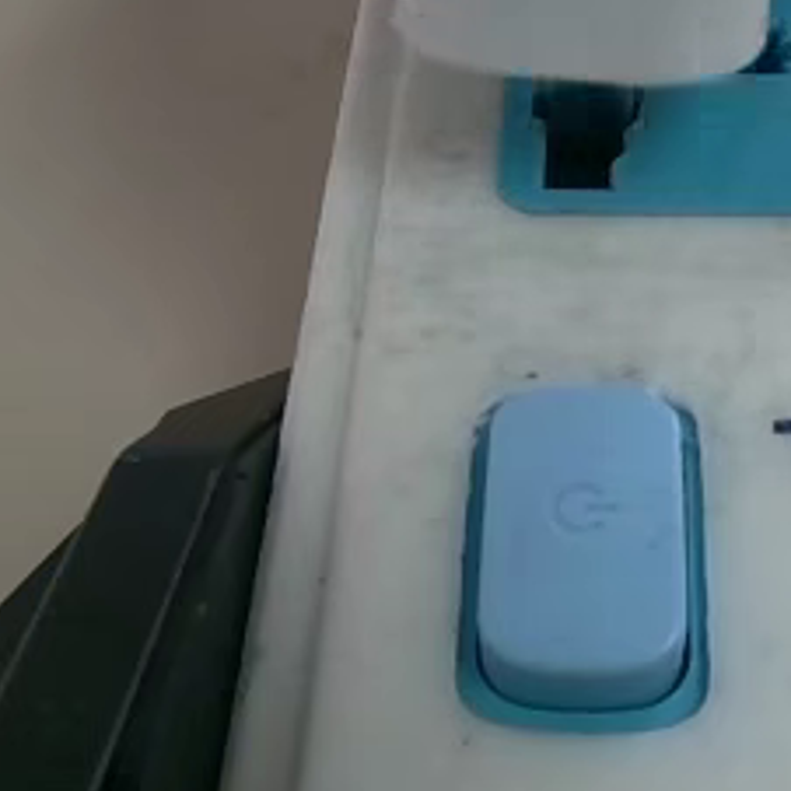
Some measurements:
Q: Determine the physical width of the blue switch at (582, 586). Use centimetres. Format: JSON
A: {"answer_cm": 1.2}
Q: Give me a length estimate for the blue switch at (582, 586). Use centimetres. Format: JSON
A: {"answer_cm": 1.9}
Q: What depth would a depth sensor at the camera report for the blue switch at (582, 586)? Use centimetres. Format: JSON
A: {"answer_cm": 7.3}
